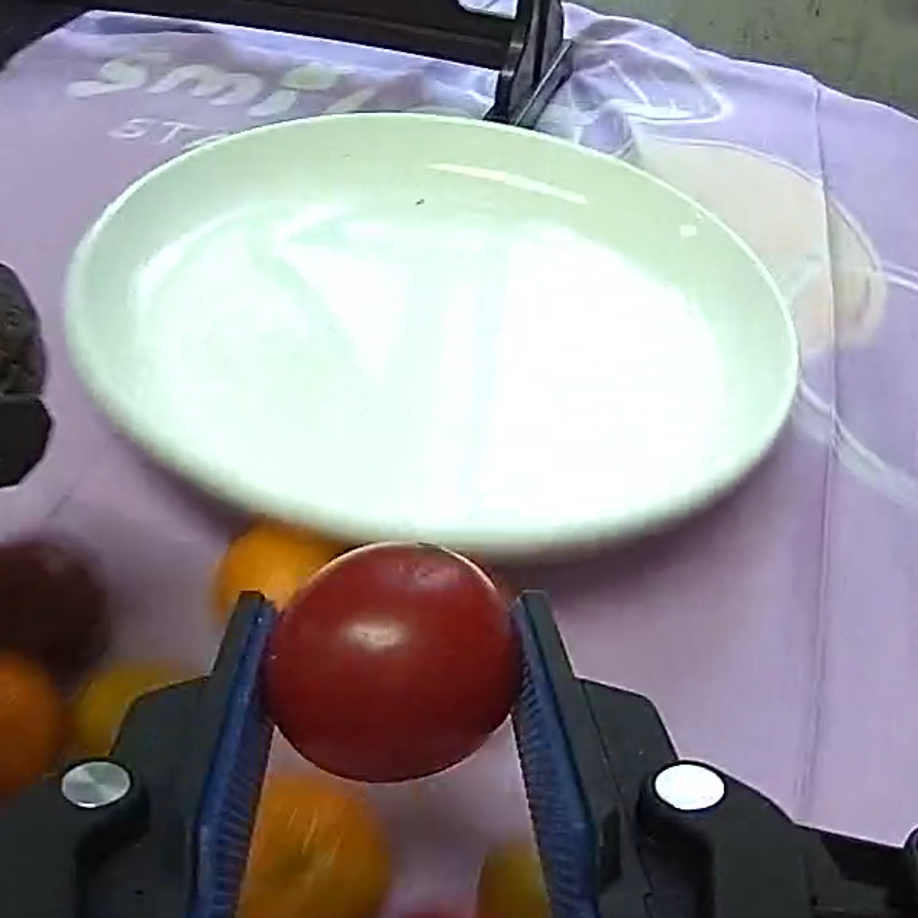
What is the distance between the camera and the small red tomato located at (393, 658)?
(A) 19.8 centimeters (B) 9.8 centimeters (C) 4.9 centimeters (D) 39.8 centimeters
B
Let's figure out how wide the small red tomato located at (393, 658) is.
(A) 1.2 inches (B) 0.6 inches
A
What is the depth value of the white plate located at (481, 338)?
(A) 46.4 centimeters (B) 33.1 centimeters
B
